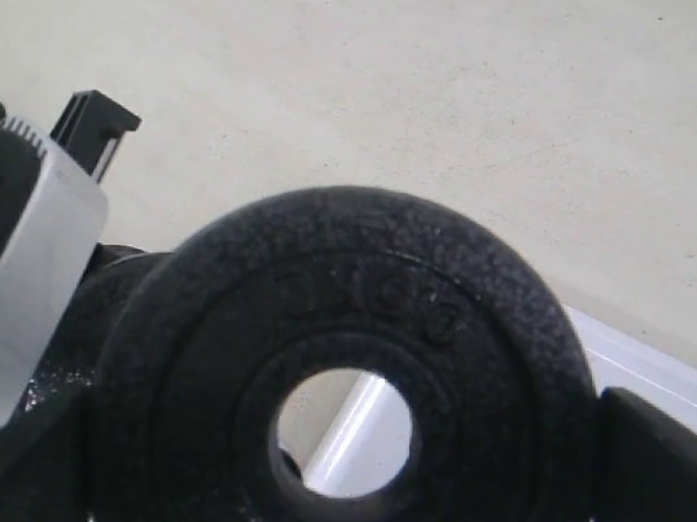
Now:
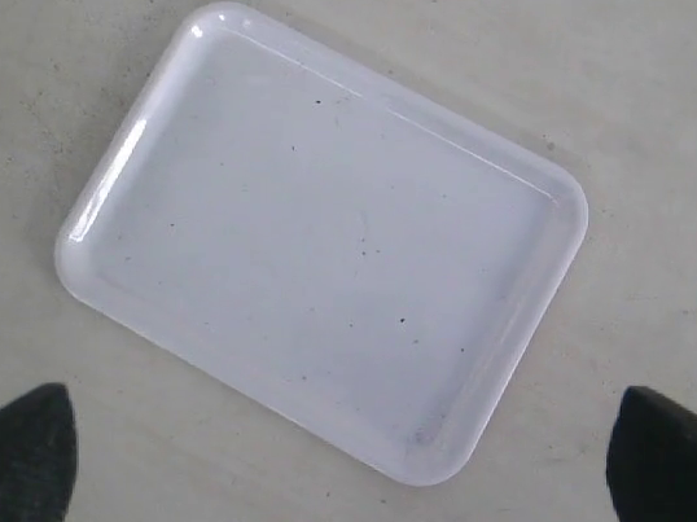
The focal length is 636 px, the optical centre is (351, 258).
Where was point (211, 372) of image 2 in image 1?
out of view
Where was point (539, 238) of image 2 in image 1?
out of view
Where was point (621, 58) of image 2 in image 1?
out of view
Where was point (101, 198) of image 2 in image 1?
[342, 448]
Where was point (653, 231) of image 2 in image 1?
out of view
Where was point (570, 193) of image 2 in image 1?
out of view
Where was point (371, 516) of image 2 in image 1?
out of view
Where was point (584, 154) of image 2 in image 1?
out of view
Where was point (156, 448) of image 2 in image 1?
out of view
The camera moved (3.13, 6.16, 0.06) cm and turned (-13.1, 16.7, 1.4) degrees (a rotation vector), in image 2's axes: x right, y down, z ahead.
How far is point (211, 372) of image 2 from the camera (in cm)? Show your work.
Same point in image 1: out of view, so can't triangulate
Estimated depth: about 36.6 cm
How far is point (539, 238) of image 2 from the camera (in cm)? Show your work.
Same point in image 1: out of view, so can't triangulate
Estimated depth: about 36.6 cm
